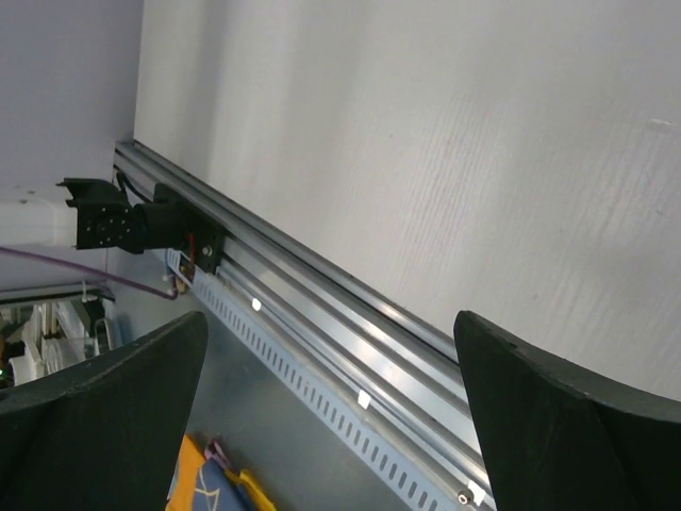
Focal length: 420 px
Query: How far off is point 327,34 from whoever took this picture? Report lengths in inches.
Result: Point 327,34 has a depth from the camera of 14.7 in.
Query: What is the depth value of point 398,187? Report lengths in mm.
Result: In this image, the depth of point 398,187 is roughly 334 mm.
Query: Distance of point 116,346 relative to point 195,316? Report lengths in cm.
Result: The actual distance between point 195,316 and point 116,346 is close to 78.7 cm.
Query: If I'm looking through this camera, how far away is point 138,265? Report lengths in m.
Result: Measured from the camera, point 138,265 is 0.732 m away.
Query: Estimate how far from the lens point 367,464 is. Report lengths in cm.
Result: Point 367,464 lies at roughly 38.3 cm from the camera.
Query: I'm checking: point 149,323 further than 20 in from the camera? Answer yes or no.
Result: yes
